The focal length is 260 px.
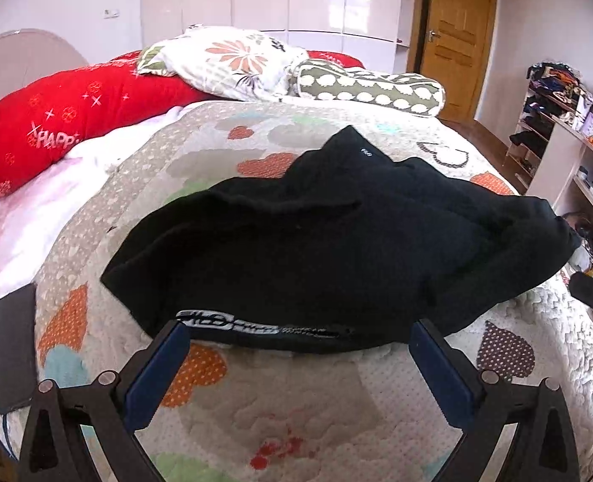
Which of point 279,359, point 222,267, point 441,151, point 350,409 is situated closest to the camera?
point 350,409

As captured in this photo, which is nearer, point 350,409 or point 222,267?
point 350,409

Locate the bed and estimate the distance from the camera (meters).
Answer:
(312, 425), 0.134 meters

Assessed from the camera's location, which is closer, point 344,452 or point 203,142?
point 344,452

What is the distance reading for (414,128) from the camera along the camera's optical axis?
1.664 feet

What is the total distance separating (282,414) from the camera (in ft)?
0.46

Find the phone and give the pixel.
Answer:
(14, 349)

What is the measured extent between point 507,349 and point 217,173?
0.40 meters

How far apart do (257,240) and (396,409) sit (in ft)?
0.57

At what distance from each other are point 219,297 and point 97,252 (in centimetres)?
17.5

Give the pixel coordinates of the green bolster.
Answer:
(371, 89)

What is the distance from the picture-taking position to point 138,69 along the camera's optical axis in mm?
475

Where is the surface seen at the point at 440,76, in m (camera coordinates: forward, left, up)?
(2.042, -1.517, 1.753)

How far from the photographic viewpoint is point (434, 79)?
2.07m

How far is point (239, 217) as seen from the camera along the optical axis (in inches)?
8.40

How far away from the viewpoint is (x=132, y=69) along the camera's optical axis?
47.4cm

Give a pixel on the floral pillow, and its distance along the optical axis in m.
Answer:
[236, 61], 0.552 m

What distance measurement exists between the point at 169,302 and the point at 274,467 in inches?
5.64

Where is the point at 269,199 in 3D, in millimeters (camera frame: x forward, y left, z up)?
(228, 24, 37)

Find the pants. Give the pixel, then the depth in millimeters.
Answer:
[333, 256], 214 millimeters

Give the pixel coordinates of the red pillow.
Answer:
[58, 124]

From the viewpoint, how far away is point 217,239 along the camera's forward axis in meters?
0.22

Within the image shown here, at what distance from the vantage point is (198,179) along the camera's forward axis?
0.33 metres
